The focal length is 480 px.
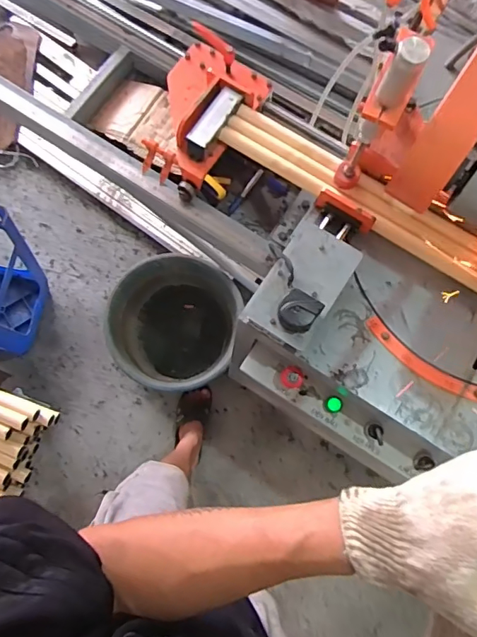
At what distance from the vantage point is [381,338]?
2.707 feet

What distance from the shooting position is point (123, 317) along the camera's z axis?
148.2 centimetres

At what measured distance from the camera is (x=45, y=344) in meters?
1.54

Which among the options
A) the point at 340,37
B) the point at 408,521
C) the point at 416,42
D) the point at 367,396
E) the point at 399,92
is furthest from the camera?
the point at 340,37

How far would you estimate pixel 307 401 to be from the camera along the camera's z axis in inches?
34.84

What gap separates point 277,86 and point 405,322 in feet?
4.18

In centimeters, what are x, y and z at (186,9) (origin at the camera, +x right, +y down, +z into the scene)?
(-19.8, -115.1, 185.4)

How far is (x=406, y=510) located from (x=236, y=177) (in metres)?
0.85

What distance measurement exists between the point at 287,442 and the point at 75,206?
1.08m

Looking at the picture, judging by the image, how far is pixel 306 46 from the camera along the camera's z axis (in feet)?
5.61

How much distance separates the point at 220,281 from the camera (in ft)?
5.00

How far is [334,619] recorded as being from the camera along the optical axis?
1.38 meters

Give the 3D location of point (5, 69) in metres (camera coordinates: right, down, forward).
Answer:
(-0.896, -0.952, 1.856)

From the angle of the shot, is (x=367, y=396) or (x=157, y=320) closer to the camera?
(x=367, y=396)

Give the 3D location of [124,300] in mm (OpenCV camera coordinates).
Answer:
(-346, -55, 1455)

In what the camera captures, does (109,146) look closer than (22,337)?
Yes

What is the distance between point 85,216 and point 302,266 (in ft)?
3.66

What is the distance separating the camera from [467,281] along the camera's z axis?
84.0cm

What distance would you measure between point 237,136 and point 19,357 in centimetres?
104.1

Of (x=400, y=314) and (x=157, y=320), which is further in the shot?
(x=157, y=320)

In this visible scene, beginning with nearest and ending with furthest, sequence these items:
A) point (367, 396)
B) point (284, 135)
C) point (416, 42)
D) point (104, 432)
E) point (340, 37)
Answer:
1. point (416, 42)
2. point (367, 396)
3. point (284, 135)
4. point (104, 432)
5. point (340, 37)

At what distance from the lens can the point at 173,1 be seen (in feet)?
6.14

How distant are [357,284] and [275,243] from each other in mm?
175
